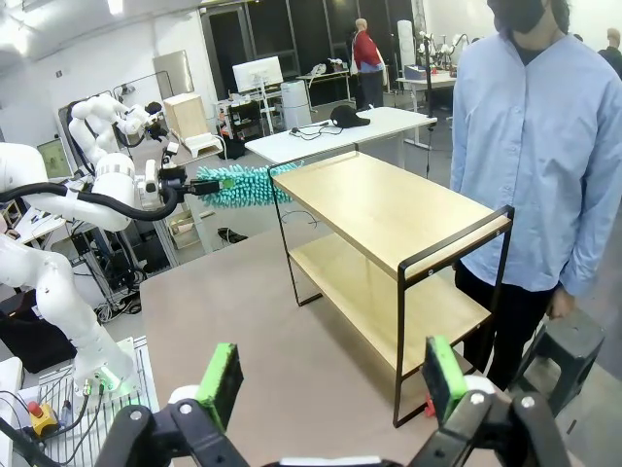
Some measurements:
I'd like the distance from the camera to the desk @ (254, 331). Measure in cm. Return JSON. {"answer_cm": 82.5}
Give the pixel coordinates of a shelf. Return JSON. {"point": [389, 214]}
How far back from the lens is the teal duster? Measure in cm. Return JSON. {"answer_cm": 81.3}
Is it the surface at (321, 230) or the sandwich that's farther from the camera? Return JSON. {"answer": null}
